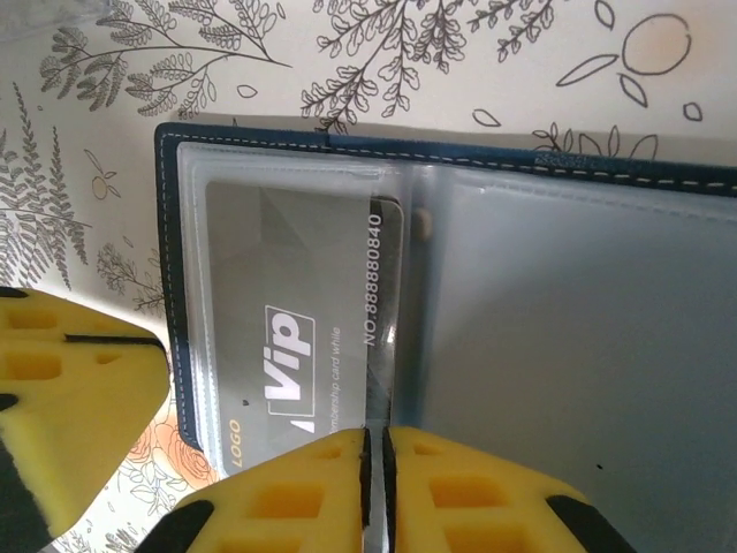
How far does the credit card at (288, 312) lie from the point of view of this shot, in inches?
About 4.1in.
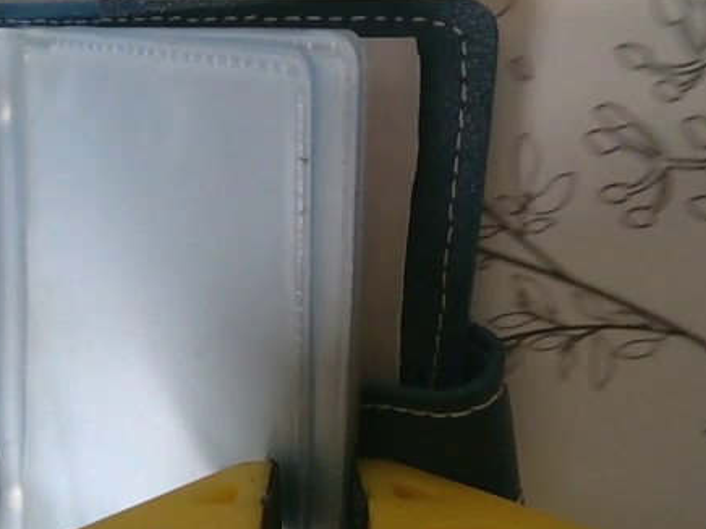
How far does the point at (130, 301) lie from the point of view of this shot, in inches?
About 3.7in.
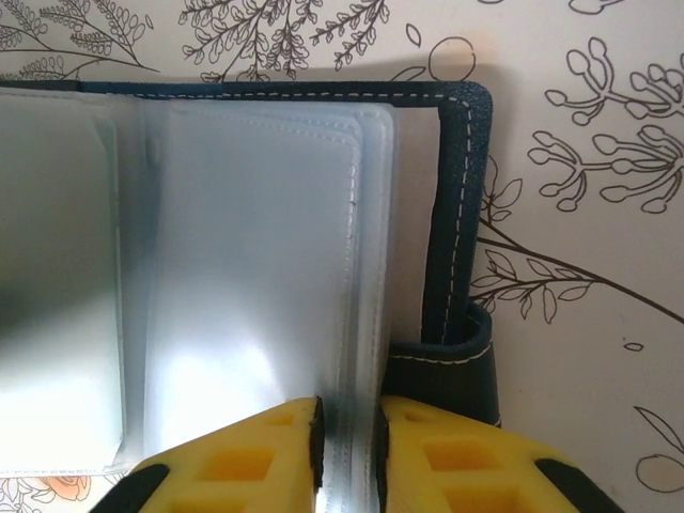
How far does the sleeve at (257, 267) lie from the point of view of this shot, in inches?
About 3.6in.
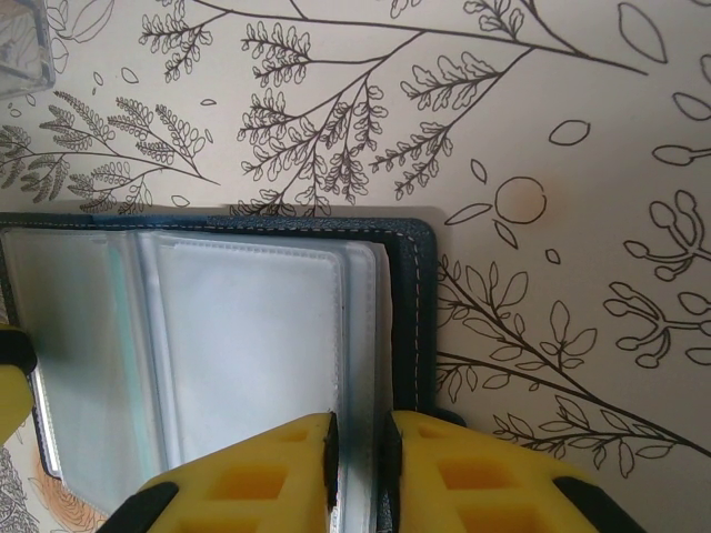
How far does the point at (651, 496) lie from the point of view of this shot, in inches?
About 3.1in.
